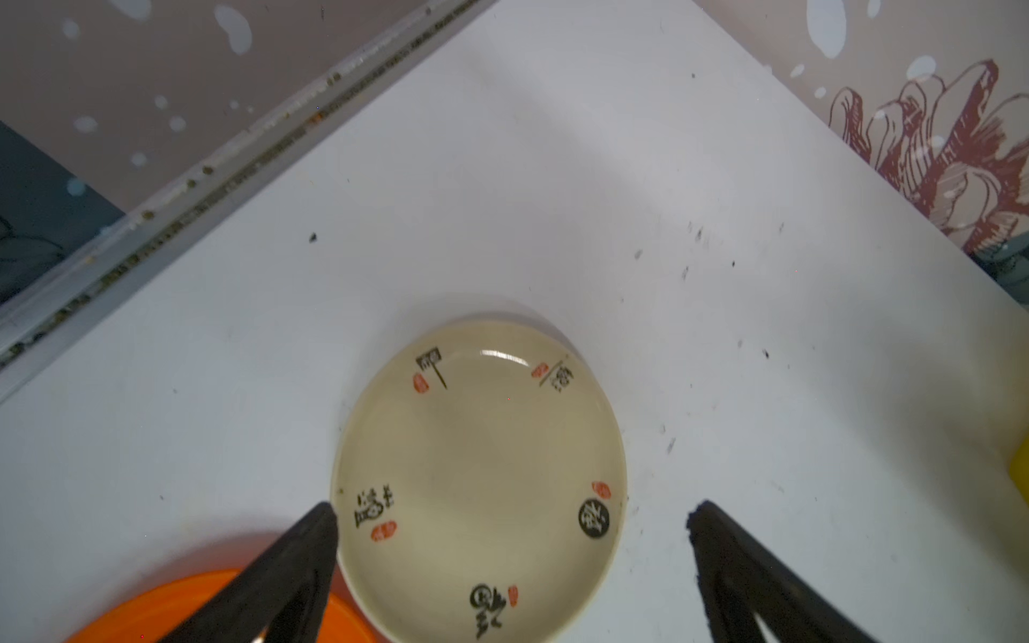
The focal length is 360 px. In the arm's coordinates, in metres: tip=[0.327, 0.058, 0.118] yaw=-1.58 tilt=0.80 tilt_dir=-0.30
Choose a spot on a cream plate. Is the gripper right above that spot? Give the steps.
Cream plate: pixel (480, 474)
Going straight down, the gripper lands at: (451, 474)
Offset right in the image ~ 0.016 m
Offset up in the image ~ -0.001 m
Image right, in the arm's axes = (cos(yaw), sin(yaw)) = (cos(-1.58), sin(-1.58)) = (-0.009, -1.000)
Image up, in the arm's axes = (-sin(yaw), cos(yaw)) = (1.000, -0.009)
Move = offset right * image right + offset up * image up = 0.016 * (-0.009, -1.000) + (-0.001) * (1.000, -0.009) = (-0.001, -0.016) m
Target = tip + move = (0.327, 0.058) + (-0.001, -0.016) = (0.326, 0.042) m
Length of the move = sqrt((-0.001)**2 + (-0.016)**2) = 0.016 m
Lined up (within 0.02 m)? 0.016 < 0.02, so yes
